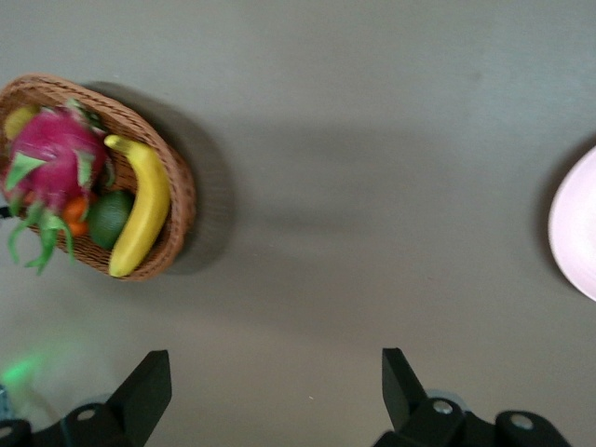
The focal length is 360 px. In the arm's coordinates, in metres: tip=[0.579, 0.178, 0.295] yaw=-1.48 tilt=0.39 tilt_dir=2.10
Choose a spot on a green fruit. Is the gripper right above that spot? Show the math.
Green fruit: at (108, 214)
Spot straight below the gripper: (375, 210)
Error right in the image ~ -0.345 m
Error up in the image ~ -0.013 m
Image right, in the arm's axes = (cos(yaw), sin(yaw)) = (cos(-1.48), sin(-1.48)) = (0.091, -0.996)
Image up, in the arm's axes = (-sin(yaw), cos(yaw)) = (0.996, 0.091)
Move = error right * image right + error up * image up = -0.345 * (0.091, -0.996) + (-0.013) * (0.996, 0.091) = (-0.044, 0.342) m
Goal = tip + move = (0.579, 0.178) + (-0.044, 0.342) = (0.535, 0.520) m
Length of the move = sqrt((-0.044)**2 + 0.342**2) = 0.345 m
Lined up (within 0.02 m)? 0.345 >= 0.02, so no
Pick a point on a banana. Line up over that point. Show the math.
Banana: at (147, 216)
Spot straight below the gripper: (375, 210)
Error right in the image ~ -0.285 m
Error up in the image ~ -0.013 m
Image right, in the arm's axes = (cos(yaw), sin(yaw)) = (cos(-1.48), sin(-1.48)) = (0.091, -0.996)
Image up, in the arm's axes = (-sin(yaw), cos(yaw)) = (0.996, 0.091)
Move = error right * image right + error up * image up = -0.285 * (0.091, -0.996) + (-0.013) * (0.996, 0.091) = (-0.039, 0.283) m
Goal = tip + move = (0.579, 0.178) + (-0.039, 0.283) = (0.540, 0.461) m
Length of the move = sqrt((-0.039)**2 + 0.283**2) = 0.286 m
Lined up before moving (within 0.02 m)? 0.286 >= 0.02, so no
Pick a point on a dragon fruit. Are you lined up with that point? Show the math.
Dragon fruit: at (59, 153)
Spot straight below the gripper: (375, 210)
Error right in the image ~ -0.376 m
Error up in the image ~ 0.071 m
Image right, in the arm's axes = (cos(yaw), sin(yaw)) = (cos(-1.48), sin(-1.48)) = (0.091, -0.996)
Image up, in the arm's axes = (-sin(yaw), cos(yaw)) = (0.996, 0.091)
Move = error right * image right + error up * image up = -0.376 * (0.091, -0.996) + 0.071 * (0.996, 0.091) = (0.036, 0.381) m
Goal = tip + move = (0.579, 0.178) + (0.036, 0.381) = (0.615, 0.559) m
Length of the move = sqrt(0.036**2 + 0.381**2) = 0.383 m
Lined up (within 0.02 m)? 0.383 >= 0.02, so no
